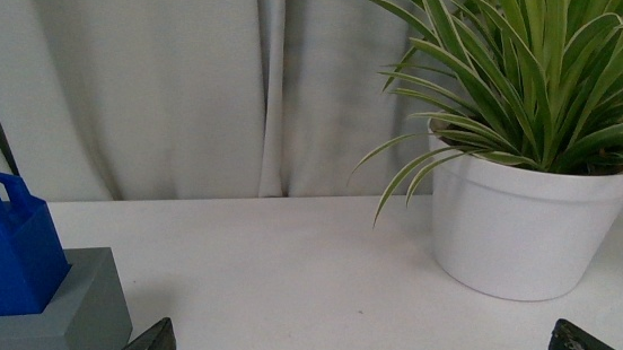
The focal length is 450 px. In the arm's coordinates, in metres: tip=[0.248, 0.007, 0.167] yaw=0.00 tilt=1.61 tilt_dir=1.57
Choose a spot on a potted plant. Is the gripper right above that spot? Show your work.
Potted plant: at (531, 217)
Going straight down, the gripper lands: below the picture
Offset right in the picture ≈ 0.158 m
Offset up in the picture ≈ 0.233 m
Picture right, in the arm's axes = (cos(yaw), sin(yaw)) = (cos(0.00), sin(0.00)) = (1.000, 0.000)
Picture up, in the arm's axes = (-sin(yaw), cos(yaw)) = (0.000, 1.000)
Move = offset right × picture right + offset up × picture up = 0.158 × (1.000, 0.000) + 0.233 × (0.000, 1.000) = (0.158, 0.233) m
New position = tip + move = (0.248, 0.007) + (0.158, 0.233) = (0.406, 0.240) m
Distance to move = √(0.158² + 0.233²) = 0.282 m
Lined up (within 0.02 m)? 0.282 ≥ 0.02, so no
